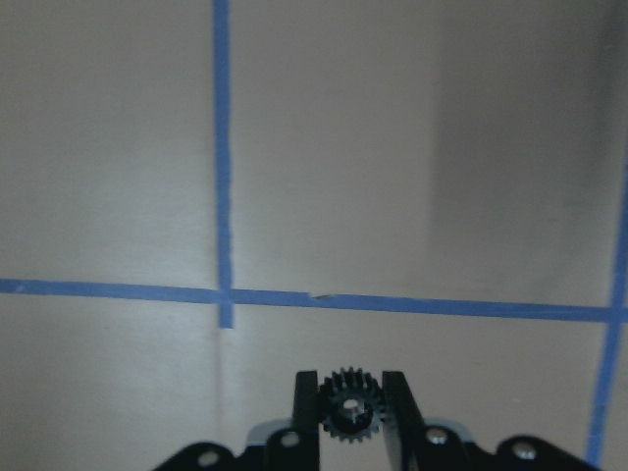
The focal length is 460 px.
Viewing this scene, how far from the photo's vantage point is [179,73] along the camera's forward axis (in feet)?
0.89

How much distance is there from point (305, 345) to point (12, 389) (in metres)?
0.21

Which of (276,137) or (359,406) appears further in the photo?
(276,137)

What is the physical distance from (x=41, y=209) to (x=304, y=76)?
187 mm

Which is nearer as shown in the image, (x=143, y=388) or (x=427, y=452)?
(x=427, y=452)

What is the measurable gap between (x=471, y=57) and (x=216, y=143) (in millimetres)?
157

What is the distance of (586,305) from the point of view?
0.932 ft

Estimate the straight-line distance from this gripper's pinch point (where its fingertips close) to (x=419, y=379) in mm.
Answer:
155

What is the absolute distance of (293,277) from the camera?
29.1 centimetres

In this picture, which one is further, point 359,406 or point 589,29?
point 589,29

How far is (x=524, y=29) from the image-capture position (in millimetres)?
255

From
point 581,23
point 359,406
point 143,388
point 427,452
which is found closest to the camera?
point 427,452

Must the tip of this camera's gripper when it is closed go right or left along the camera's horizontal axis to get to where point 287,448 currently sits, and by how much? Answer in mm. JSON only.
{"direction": "left", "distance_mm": 19}

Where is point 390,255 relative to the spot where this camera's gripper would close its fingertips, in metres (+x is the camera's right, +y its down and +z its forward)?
(0.034, -0.045, 0.125)

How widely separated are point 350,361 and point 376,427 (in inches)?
6.81

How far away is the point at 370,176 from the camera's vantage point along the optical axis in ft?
0.91

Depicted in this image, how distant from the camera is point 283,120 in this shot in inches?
10.71

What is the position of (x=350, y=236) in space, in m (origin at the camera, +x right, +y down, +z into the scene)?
(0.022, 0.001, 0.284)

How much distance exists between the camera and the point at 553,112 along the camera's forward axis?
26.3cm

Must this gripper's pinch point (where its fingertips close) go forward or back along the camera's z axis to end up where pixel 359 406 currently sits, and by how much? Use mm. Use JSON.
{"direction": "back", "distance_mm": 21}

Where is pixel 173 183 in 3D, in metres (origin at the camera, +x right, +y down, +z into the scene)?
(-0.089, -0.033, 0.283)

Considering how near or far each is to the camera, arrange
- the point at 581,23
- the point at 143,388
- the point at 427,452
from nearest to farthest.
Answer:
1. the point at 427,452
2. the point at 581,23
3. the point at 143,388

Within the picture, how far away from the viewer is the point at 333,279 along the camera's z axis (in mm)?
290

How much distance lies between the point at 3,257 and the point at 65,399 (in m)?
0.11

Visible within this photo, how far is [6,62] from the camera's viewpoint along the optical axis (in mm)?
274

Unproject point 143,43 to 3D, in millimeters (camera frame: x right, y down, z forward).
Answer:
(-101, -113, 268)

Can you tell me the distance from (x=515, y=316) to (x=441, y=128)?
0.418 feet
